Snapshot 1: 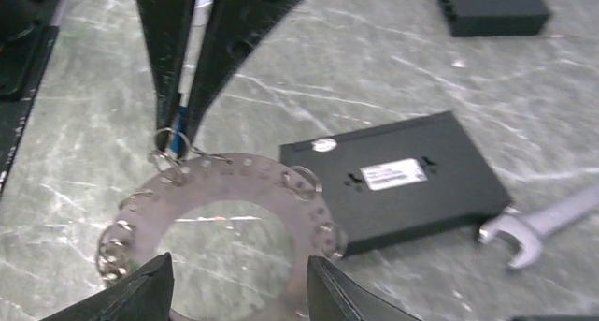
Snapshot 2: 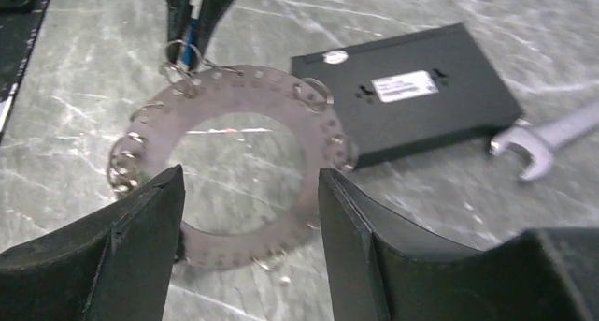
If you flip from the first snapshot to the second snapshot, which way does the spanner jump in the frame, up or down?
up
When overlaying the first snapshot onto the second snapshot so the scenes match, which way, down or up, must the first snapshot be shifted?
up
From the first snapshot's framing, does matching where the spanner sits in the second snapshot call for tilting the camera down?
yes
